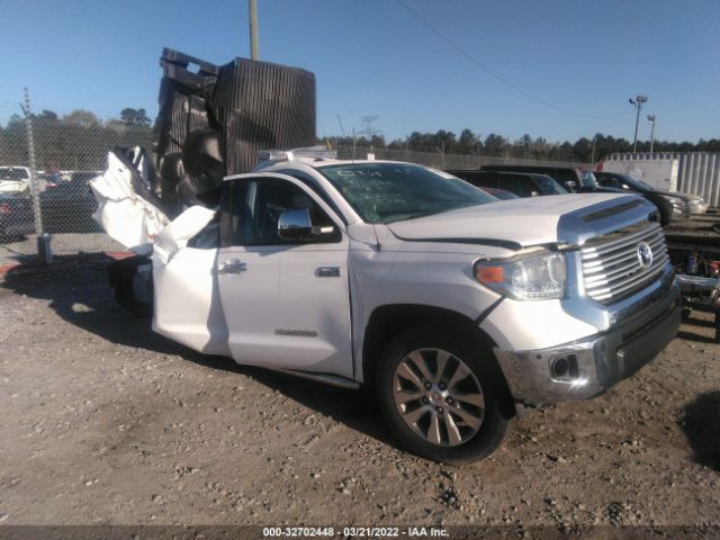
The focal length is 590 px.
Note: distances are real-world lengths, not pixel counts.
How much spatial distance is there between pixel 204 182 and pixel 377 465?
441cm

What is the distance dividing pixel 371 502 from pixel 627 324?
1.65 m

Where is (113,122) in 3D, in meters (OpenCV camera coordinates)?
(-4.44, -2.66, 10.69)

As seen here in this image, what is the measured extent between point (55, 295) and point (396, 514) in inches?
269

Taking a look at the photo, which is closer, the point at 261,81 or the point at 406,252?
the point at 406,252

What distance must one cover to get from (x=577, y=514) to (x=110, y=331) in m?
5.32

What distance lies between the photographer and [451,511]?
120 inches

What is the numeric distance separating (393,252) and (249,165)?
157 inches

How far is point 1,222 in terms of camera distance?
1159 cm

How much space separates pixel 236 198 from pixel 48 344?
9.78ft

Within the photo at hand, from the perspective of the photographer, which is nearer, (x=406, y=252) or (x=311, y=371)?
(x=406, y=252)

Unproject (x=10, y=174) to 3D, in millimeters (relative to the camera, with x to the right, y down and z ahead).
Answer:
(-6332, -1723, 10766)

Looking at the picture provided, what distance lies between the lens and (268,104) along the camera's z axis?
23.6 ft

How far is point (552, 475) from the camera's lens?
10.9 ft

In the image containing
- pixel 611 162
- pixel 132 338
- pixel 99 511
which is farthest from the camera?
pixel 611 162

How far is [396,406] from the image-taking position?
3551 mm

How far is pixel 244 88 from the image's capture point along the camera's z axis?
22.6 ft

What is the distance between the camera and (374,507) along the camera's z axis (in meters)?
3.11

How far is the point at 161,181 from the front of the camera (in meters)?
6.84

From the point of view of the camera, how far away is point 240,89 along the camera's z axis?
6.88m

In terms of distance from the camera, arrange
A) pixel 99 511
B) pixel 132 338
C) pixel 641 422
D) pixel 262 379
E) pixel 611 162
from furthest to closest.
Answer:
pixel 611 162 > pixel 132 338 > pixel 262 379 > pixel 641 422 > pixel 99 511

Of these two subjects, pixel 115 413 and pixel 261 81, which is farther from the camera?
pixel 261 81

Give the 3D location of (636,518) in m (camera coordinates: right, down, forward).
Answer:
(1.36, 1.22, 2.91)
